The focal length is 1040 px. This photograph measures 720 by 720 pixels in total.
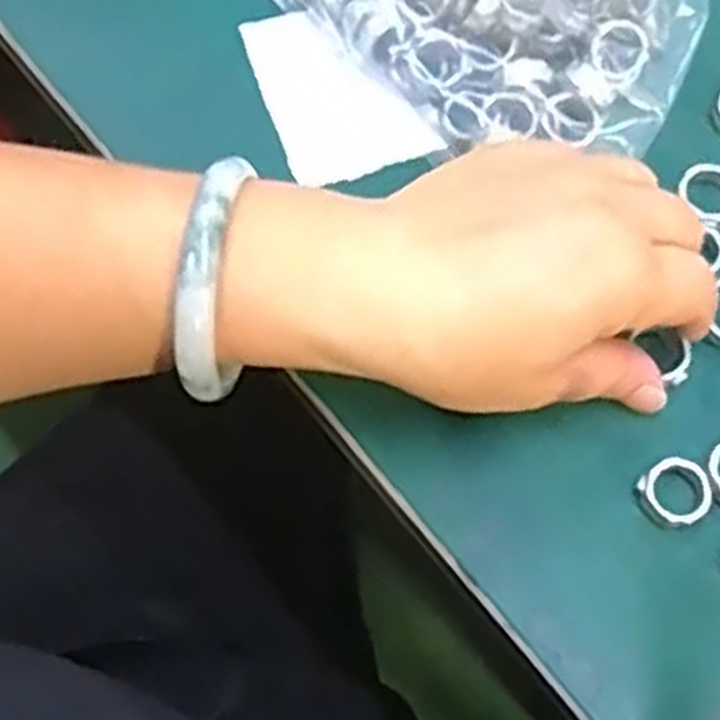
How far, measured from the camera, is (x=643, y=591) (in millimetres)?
313

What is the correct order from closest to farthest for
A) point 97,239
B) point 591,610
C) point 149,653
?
point 97,239 < point 591,610 < point 149,653

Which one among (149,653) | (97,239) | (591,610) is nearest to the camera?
(97,239)

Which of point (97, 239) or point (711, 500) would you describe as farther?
point (711, 500)

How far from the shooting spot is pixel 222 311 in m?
0.273

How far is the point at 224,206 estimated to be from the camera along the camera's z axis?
0.907 ft

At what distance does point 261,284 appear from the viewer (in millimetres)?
273

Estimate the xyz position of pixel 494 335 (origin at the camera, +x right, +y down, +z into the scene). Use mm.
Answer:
(36, -6, 278)

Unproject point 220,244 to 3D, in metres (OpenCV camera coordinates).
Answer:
(-0.036, -0.030, 0.273)

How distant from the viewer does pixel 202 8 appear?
0.436 meters

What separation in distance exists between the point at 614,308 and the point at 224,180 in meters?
0.109

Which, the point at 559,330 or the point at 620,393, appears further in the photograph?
the point at 620,393

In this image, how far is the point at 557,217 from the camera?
28.1cm

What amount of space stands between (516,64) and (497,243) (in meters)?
0.108

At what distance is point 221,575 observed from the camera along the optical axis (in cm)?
45.7

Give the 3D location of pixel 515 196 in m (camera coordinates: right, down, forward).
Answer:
(0.043, -0.045, 0.287)

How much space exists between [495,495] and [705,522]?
0.217 feet

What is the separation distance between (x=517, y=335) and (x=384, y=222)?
0.048m

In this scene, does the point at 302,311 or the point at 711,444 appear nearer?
the point at 302,311

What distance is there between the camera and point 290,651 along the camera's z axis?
1.443ft

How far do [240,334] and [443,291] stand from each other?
0.180ft

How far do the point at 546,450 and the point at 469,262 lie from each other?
79 mm

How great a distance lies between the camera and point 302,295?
275 mm
